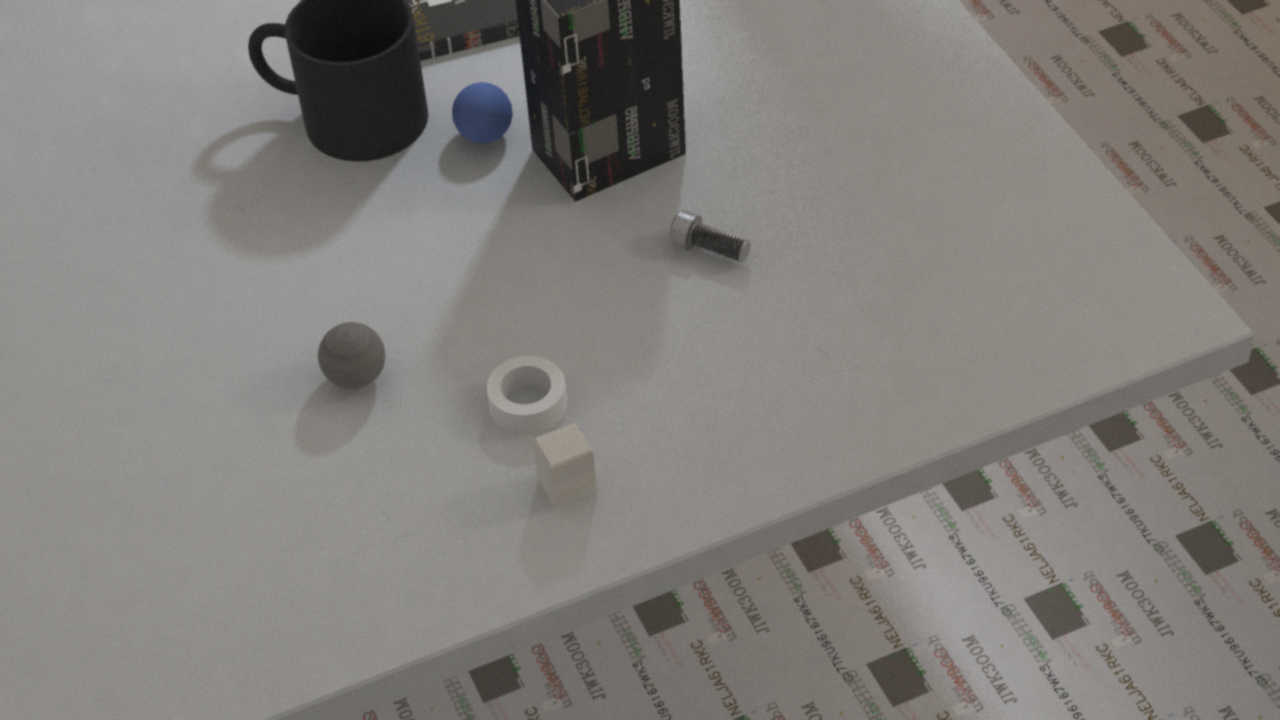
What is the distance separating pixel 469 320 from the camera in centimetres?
142.9

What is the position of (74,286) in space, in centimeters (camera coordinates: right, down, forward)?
(-38.1, -5.0, 146.6)

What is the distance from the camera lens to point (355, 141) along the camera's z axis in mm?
1521

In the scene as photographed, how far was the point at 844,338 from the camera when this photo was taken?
1.403 meters

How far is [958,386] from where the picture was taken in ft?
4.501

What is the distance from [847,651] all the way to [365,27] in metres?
0.810

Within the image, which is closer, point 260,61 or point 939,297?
point 939,297

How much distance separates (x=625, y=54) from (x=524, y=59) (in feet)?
0.258

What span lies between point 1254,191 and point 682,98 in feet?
3.769

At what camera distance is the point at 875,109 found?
154.8 cm

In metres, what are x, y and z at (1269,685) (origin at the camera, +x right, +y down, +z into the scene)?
(0.578, 0.299, 2.000)

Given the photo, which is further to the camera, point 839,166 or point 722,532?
point 839,166

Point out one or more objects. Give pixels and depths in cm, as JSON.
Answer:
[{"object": "bolt", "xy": [706, 237], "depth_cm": 144.5}]

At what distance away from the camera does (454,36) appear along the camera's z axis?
1601mm

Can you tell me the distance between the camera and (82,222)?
59.35 inches

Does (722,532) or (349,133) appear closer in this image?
(722,532)

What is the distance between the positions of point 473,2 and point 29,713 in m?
0.646

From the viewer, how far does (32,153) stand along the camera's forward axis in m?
1.557
